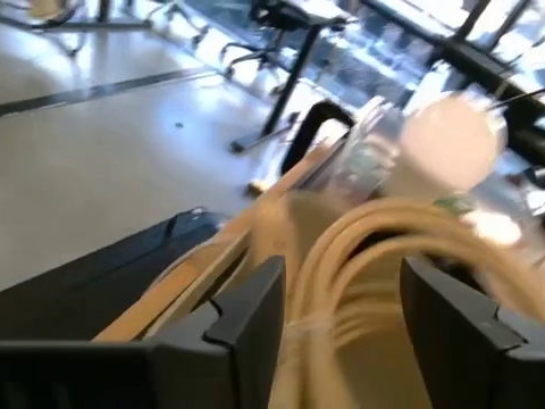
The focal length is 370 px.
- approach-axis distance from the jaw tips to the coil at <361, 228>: 6.2 cm.
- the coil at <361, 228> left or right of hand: Right.
